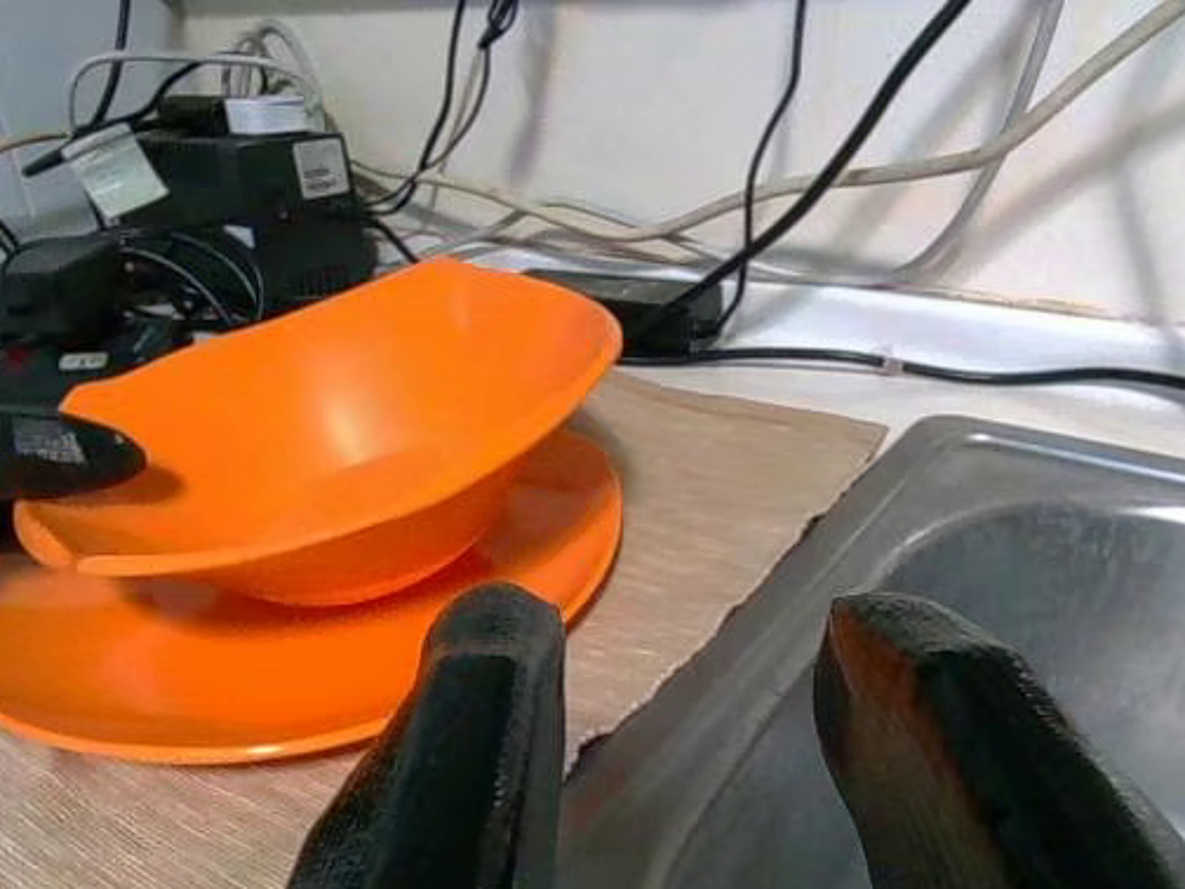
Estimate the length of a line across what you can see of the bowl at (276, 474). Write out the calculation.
Physical span ≈ 17.1 cm
Opposite edges: (38, 561), (617, 351)
Apparent span = √((617 - 38)² + (561 - 351)²) = 616 px
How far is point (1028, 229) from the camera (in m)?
0.450
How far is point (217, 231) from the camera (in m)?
0.608
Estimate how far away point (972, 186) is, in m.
0.455
